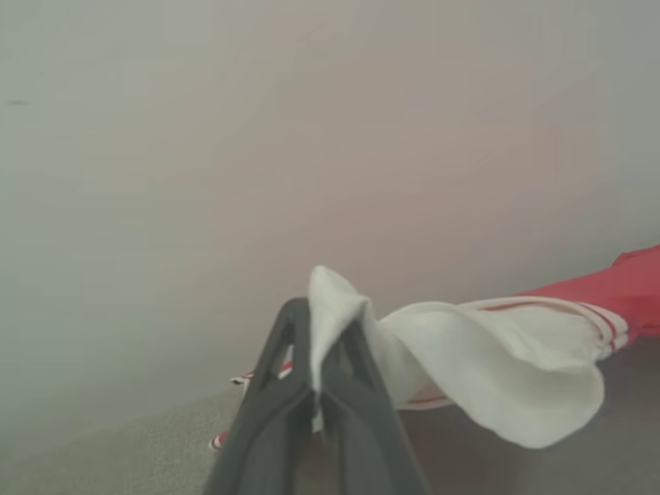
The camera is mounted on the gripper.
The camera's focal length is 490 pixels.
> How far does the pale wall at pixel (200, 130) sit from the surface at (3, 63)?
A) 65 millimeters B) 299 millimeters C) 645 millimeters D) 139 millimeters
D) 139 millimeters
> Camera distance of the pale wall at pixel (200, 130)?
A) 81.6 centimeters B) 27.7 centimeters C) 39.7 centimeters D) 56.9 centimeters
C) 39.7 centimeters
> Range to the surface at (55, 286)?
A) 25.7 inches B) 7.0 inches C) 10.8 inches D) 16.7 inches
D) 16.7 inches
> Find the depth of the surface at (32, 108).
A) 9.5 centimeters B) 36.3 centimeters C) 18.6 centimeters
B) 36.3 centimeters
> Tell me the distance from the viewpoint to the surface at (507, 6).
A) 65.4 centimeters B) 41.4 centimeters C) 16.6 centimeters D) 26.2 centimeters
B) 41.4 centimeters
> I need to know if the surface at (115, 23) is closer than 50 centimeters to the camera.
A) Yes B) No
A) Yes
